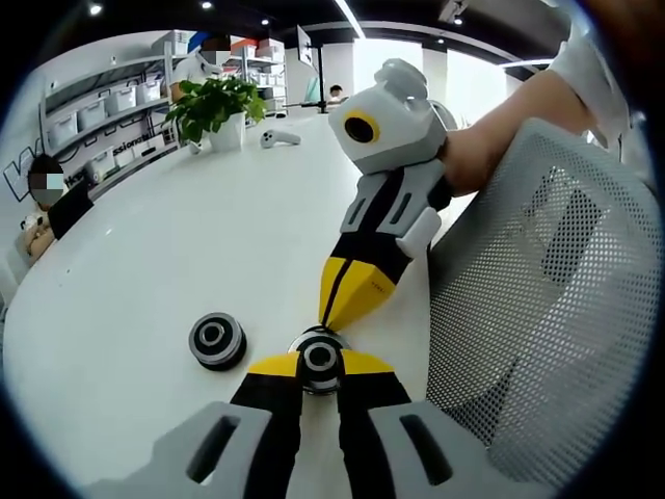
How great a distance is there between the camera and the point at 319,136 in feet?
2.34

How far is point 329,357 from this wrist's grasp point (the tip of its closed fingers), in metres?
0.01

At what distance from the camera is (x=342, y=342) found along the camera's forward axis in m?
0.13

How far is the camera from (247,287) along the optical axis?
0.628 feet

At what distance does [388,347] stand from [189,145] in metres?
0.99

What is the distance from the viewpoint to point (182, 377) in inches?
4.69

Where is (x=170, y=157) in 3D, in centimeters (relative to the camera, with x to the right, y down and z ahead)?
(-76.8, -46.4, 78.7)

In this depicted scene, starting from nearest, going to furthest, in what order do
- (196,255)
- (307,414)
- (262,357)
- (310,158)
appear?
(307,414) → (262,357) → (196,255) → (310,158)

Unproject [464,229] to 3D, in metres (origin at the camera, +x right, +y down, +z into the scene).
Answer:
(0.136, -0.024, 0.190)

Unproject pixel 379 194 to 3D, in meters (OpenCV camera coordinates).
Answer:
(0.037, -0.043, 0.154)

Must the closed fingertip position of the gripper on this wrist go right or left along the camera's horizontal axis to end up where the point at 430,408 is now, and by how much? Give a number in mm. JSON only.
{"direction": "right", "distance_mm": 31}

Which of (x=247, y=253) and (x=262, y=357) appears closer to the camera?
(x=262, y=357)

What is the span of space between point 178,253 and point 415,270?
27.8 cm

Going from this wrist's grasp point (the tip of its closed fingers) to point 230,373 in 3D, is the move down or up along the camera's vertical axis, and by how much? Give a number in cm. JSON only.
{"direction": "down", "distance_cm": 2.7}

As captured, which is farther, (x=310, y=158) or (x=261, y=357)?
(x=310, y=158)

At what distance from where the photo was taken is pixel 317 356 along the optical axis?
12.5 cm

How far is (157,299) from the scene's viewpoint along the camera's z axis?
17.4cm

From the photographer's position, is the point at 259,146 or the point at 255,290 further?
the point at 259,146

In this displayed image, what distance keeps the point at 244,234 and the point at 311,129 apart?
804mm

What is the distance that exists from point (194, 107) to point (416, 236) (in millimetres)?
766

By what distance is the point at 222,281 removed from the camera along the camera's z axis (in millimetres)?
197

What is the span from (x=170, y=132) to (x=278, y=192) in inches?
110.69

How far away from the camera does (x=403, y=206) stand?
0.14 meters

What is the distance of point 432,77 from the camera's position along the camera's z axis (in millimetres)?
3362

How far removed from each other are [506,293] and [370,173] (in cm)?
14.9

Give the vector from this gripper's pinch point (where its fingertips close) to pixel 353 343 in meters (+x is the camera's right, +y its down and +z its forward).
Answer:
(0.014, 0.007, 0.035)

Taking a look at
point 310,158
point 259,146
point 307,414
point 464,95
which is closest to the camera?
point 307,414
